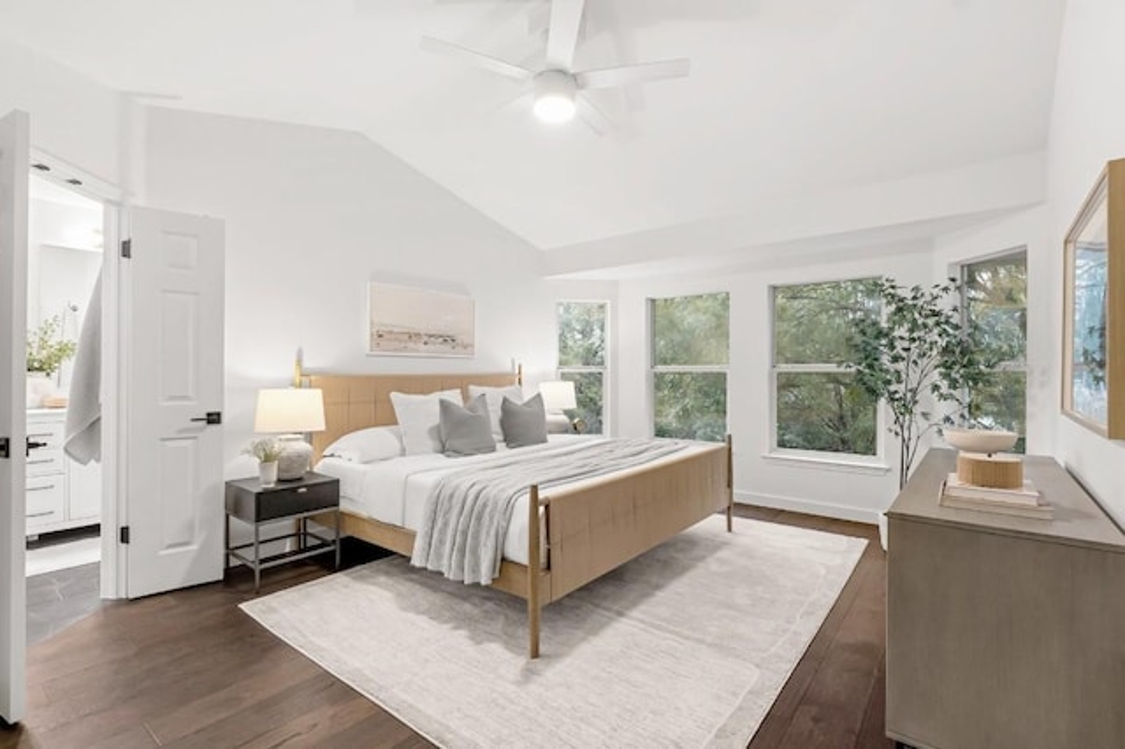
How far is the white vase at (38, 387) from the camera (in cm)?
431.2
